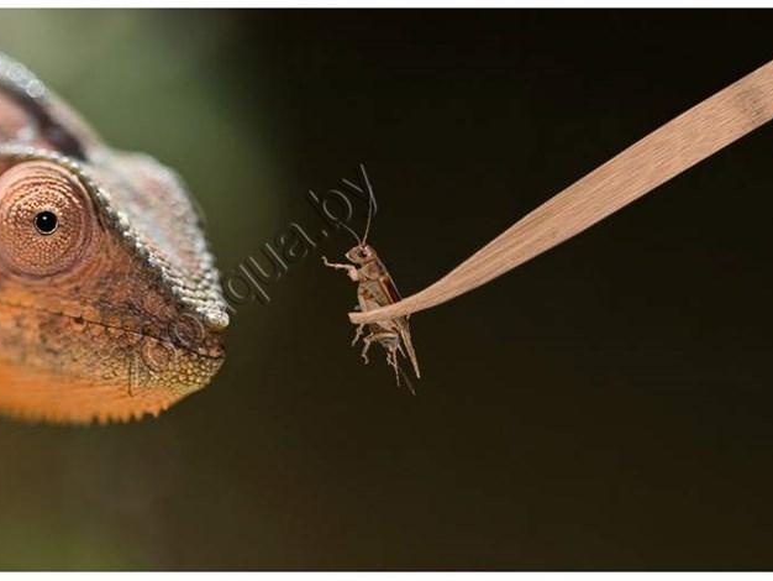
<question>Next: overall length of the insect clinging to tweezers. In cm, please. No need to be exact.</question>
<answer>3</answer>
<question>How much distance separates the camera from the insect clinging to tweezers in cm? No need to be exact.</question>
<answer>21</answer>
